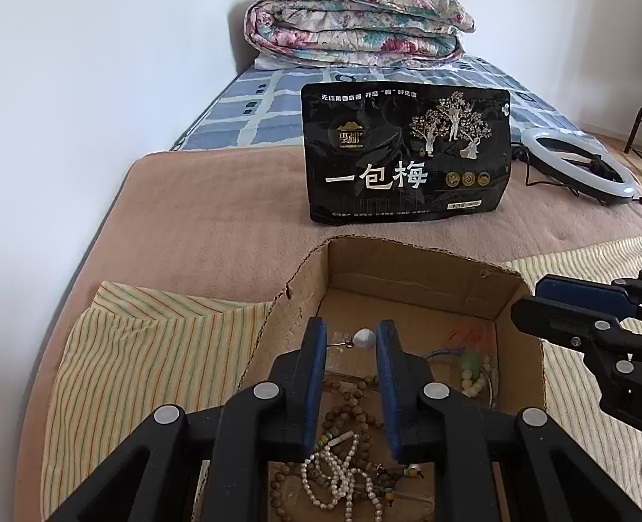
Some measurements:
Which of the spot at pixel (508,253) and the spot at pixel (378,450) is the camera farther from?

spot at pixel (508,253)

What's the distance from my viewpoint to the spot at pixel (531,277) in cm? Number only.

28.4

Measure how far the spot at pixel (611,115) and the spot at pixel (531,277) are from each other. Measure in cm. Number only.

210.0

Determine whether the spot at pixel (217,390) is positioned at a distance of less than 45 centimetres from the camera. (yes/no)

yes

